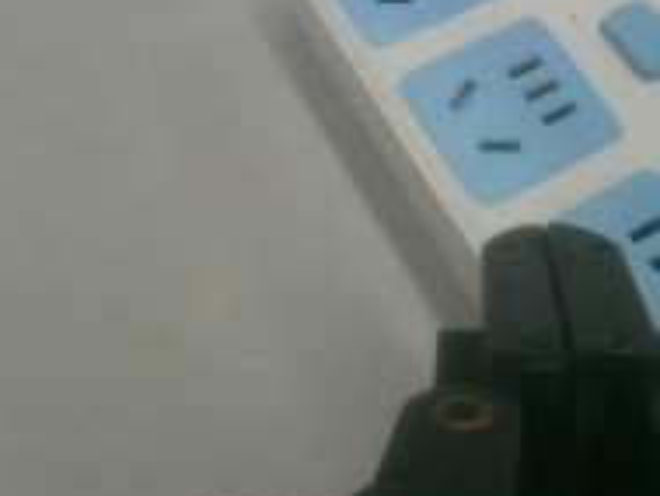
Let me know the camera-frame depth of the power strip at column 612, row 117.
Roughly 14.3 cm.
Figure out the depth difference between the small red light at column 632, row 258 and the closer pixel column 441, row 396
Small red light not found.
